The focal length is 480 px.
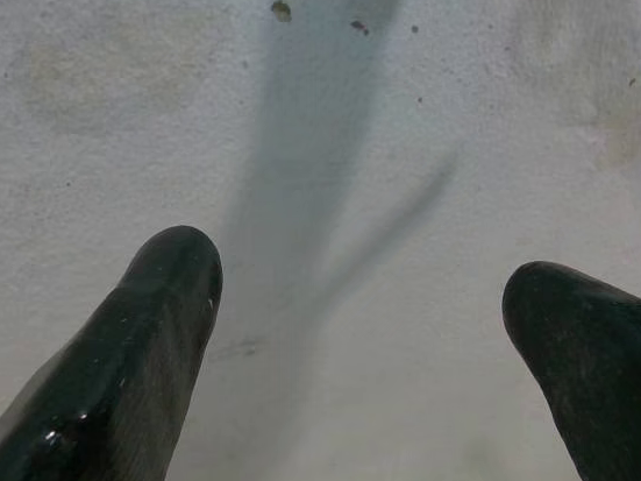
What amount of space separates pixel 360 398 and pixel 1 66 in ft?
0.955

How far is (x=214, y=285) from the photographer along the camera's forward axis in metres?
0.099

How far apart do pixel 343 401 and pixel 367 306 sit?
9.0 centimetres

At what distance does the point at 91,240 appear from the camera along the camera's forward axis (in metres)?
0.217

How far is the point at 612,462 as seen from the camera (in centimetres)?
6.9

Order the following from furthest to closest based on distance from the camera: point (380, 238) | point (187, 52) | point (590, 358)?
point (380, 238), point (187, 52), point (590, 358)

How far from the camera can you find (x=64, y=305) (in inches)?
9.08

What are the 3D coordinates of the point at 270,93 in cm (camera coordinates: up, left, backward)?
(6.3, 2.1, -20.5)

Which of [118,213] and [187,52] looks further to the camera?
[118,213]

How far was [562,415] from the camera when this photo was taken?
8.2 centimetres

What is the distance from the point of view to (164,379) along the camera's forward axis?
0.073 meters

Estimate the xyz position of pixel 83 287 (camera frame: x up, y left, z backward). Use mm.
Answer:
(-22, 112, -228)

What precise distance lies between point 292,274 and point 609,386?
205 mm

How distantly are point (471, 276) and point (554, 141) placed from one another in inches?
3.85

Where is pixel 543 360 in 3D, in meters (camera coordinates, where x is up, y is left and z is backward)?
(-0.023, -0.042, -0.088)

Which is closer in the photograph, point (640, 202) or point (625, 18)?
point (625, 18)

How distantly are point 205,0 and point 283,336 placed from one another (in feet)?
0.612

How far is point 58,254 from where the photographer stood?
8.48 inches

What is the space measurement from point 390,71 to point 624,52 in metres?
0.137

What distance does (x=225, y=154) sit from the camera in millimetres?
214

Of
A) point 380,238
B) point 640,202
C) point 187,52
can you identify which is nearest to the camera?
point 187,52

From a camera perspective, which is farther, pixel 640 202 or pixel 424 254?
pixel 640 202

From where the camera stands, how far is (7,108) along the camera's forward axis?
178 mm
